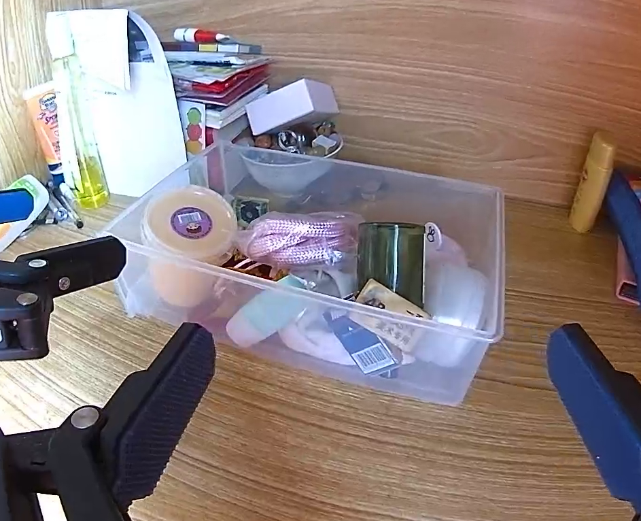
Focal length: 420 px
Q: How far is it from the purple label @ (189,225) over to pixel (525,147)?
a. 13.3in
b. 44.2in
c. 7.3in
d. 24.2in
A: a
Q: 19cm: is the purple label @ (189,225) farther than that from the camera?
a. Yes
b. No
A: a
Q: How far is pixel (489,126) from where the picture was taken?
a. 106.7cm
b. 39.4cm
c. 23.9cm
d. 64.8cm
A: b
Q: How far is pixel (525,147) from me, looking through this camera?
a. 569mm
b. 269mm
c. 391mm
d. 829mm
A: c
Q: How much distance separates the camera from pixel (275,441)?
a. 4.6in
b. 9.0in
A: b
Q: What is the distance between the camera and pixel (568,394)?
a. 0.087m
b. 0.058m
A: a
